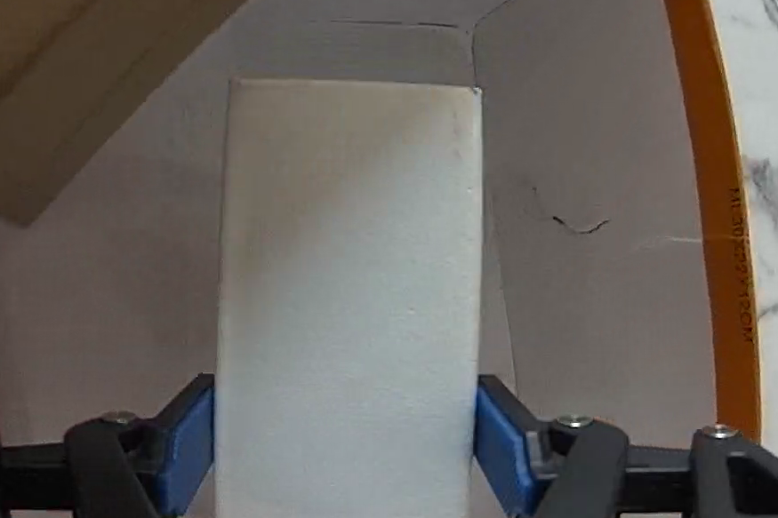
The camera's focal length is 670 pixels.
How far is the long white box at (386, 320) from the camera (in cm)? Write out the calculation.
True span ≈ 4.6 cm
Edge pixels: (218, 315), (480, 324)
Apparent span = √((480 − 218)² + (324 − 315)²) = 262 px
Distance from the camera = focal length × true span / apparent span = 670 × 4.6 / 262 = 11.8 cm
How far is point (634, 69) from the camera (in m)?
0.174
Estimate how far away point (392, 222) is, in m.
0.115
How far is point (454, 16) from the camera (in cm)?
23.7
